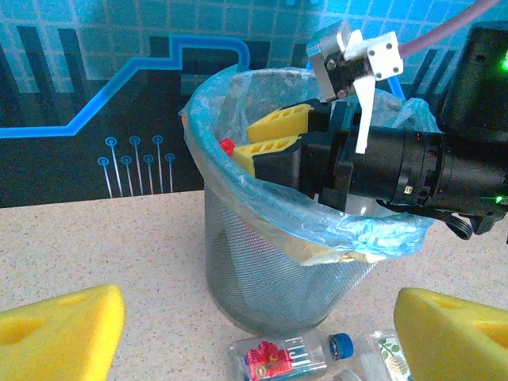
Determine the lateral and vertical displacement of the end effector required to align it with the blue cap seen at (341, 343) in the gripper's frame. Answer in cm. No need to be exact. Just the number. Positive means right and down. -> [11, 29]
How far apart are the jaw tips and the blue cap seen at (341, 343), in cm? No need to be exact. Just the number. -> 37
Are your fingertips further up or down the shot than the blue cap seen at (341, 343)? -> up
